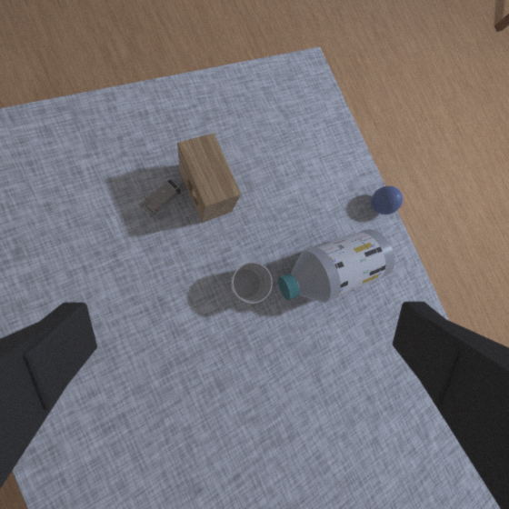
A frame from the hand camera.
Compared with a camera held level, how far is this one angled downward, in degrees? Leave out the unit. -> 74
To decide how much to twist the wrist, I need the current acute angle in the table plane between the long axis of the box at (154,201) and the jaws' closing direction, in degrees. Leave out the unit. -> 46
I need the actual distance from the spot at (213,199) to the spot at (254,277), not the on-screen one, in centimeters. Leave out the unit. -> 11.8
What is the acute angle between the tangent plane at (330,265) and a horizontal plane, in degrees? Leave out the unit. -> 14
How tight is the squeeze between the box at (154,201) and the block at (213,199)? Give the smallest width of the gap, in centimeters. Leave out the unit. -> 0.8
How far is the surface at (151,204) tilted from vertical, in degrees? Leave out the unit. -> 90
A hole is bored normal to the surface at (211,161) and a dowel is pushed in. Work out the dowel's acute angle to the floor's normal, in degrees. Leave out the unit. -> 0
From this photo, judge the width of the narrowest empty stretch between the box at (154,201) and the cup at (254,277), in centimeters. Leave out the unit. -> 12.1
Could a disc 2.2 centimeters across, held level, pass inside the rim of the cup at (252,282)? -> yes
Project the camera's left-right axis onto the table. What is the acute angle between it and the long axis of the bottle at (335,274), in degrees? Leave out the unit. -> 20
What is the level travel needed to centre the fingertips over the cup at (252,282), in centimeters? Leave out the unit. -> 5.6
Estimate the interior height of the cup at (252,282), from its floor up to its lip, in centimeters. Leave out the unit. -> 3.7
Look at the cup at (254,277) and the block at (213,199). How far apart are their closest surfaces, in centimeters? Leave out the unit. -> 7.1
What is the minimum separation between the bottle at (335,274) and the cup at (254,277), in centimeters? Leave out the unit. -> 1.2
